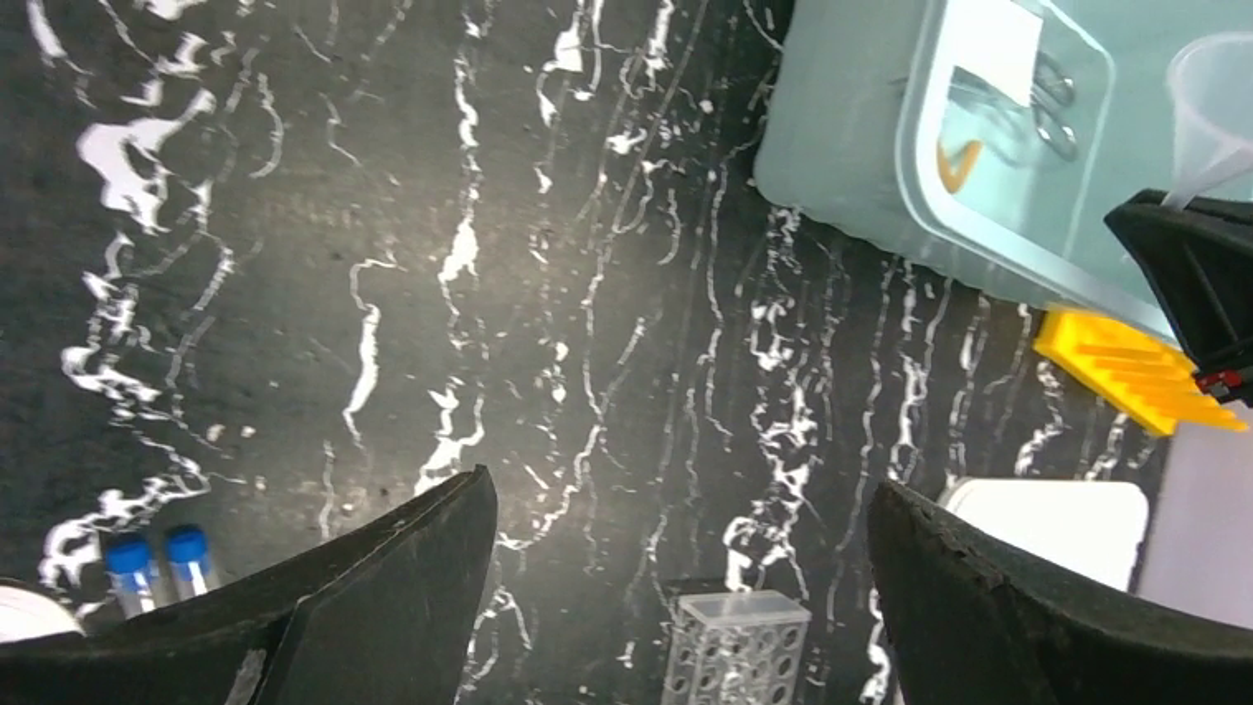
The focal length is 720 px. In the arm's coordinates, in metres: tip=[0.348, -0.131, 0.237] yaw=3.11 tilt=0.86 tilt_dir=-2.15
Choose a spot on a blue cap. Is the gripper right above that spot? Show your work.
Blue cap: at (187, 545)
Going straight down, the gripper lands at: (435, 372)
Gap right in the image: about -0.104 m
Gap up in the image: about -0.063 m
Image right, in the arm's axes = (cos(yaw), sin(yaw)) = (cos(3.11), sin(3.11)) = (-1.000, 0.032)
Image up, in the arm's axes = (-sin(yaw), cos(yaw)) = (-0.032, -1.000)
Move = gap right * image right + gap up * image up = -0.104 * (-1.000, 0.032) + (-0.063) * (-0.032, -1.000) = (0.106, 0.060) m
Goal = tip + move = (0.348, -0.131) + (0.106, 0.060) = (0.454, -0.071) m
Length of the move = sqrt(0.106^2 + 0.060^2) = 0.122 m
Lined up (within 0.02 m)? 0.122 >= 0.02, so no
